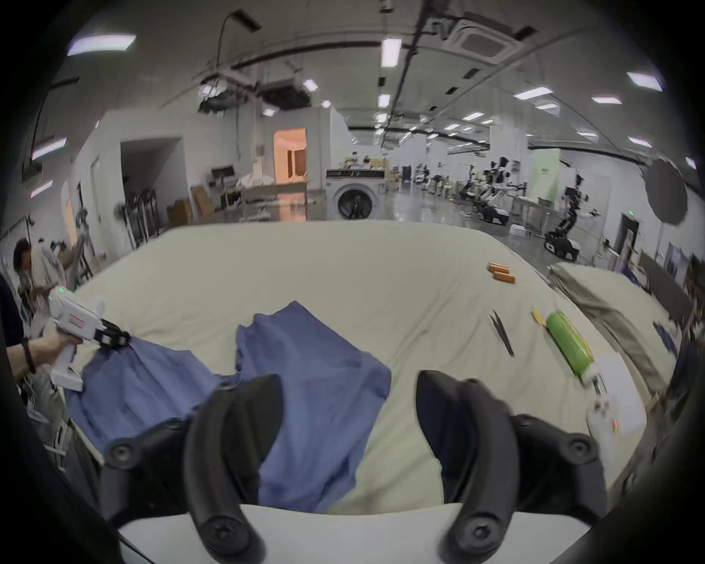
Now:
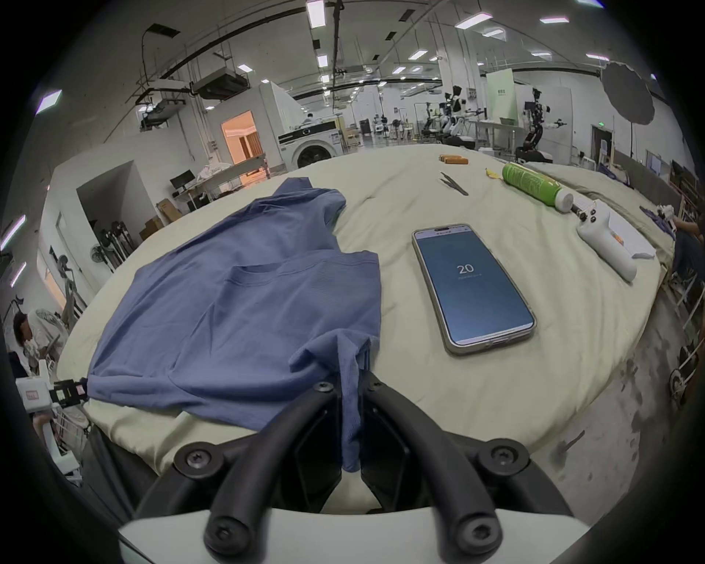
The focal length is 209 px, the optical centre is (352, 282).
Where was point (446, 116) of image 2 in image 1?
[487, 185]
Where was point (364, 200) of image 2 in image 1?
[419, 335]
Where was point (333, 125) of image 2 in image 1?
[382, 174]
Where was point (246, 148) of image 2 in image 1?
[291, 163]
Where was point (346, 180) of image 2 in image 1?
[398, 281]
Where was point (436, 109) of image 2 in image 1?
[478, 174]
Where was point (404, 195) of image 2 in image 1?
[457, 341]
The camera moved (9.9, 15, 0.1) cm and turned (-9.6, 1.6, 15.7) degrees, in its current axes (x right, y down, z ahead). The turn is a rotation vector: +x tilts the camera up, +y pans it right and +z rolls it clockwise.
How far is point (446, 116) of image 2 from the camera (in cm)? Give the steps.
Same point in image 1: (487, 185)
Lens distortion: too large to triangulate
Depth ≈ 399.8 cm
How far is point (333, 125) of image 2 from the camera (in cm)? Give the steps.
Same point in image 1: (382, 174)
Lens distortion: too large to triangulate
Depth ≈ 163.1 cm
